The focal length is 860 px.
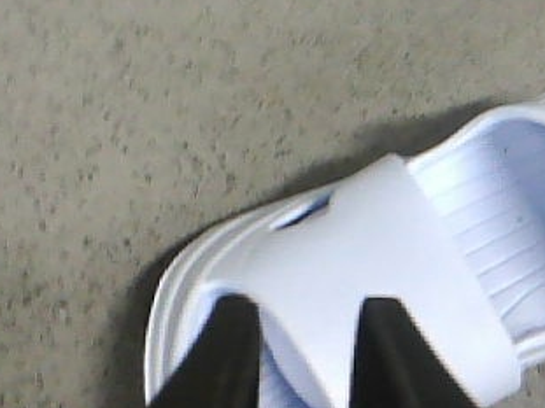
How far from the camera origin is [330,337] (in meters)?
0.273

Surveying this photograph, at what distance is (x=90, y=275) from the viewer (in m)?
0.294

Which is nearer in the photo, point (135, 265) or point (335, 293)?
point (335, 293)

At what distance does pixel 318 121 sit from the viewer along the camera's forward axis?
376 millimetres

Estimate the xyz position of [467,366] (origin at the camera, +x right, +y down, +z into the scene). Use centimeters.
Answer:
(6.4, 5.3, 28.8)

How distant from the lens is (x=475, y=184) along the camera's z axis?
0.351m

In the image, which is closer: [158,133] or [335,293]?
[335,293]

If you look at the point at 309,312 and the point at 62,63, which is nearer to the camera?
the point at 309,312

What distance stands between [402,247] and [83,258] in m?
0.107

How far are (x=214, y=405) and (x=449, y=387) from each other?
0.97 inches

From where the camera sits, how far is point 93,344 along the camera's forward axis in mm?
287

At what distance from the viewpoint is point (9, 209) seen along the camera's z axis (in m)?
0.287

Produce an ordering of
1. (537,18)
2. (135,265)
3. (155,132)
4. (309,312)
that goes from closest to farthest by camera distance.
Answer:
(309,312)
(135,265)
(155,132)
(537,18)

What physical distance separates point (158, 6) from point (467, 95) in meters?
0.175

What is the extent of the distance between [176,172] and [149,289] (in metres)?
0.047

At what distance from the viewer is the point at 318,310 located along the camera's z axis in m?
0.276

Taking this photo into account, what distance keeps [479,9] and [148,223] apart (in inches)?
10.02

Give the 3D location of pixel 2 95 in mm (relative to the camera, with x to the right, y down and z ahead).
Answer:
(-92, -37, 299)

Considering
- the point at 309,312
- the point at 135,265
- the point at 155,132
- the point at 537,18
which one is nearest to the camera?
the point at 309,312

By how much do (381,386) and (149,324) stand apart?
0.619 ft

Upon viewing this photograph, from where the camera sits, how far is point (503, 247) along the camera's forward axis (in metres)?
0.346

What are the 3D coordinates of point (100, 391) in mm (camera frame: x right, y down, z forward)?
(-54, 58, 283)

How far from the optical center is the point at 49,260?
289 mm
